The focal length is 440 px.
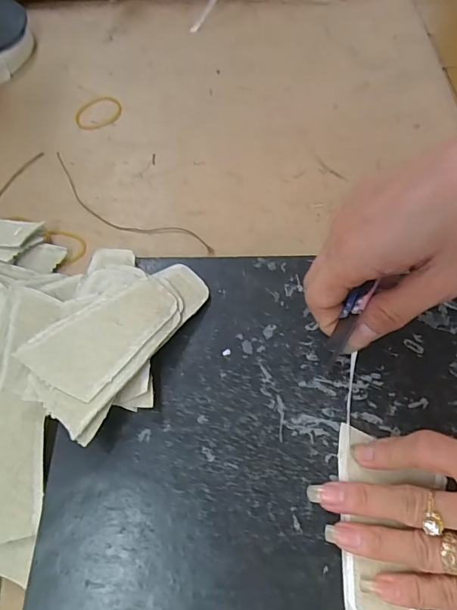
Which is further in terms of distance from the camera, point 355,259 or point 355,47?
point 355,47

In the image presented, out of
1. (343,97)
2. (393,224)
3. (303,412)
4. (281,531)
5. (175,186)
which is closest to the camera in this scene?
(393,224)

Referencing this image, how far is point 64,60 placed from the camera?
44.7cm

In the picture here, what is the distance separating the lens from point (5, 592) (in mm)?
235

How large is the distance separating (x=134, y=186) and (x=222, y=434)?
0.722 ft

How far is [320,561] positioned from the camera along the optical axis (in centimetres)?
22.0

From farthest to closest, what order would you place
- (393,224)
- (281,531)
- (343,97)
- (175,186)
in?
(343,97) > (175,186) > (281,531) > (393,224)

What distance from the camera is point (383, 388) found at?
258 mm

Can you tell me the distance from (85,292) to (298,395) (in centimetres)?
14.5

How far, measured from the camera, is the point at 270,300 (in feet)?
0.941

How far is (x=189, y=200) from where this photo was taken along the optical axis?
354 millimetres

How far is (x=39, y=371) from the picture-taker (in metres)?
0.247

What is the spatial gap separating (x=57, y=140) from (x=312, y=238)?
24.2 cm

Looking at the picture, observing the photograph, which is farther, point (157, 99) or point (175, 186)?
point (157, 99)

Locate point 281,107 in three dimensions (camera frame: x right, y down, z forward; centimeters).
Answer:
(4.8, -18.0, 40.4)

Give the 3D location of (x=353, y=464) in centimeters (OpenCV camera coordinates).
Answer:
(6.7, 8.5, 23.7)

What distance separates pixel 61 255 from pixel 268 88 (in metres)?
0.250

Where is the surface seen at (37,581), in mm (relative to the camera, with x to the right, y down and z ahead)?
(-95, 138, 220)

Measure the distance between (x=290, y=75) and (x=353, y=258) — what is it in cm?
29.3

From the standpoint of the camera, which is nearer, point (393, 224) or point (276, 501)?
point (393, 224)

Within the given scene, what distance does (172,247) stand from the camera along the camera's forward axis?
1.097 ft

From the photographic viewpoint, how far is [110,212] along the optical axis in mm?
353

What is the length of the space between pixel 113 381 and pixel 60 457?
5.5cm
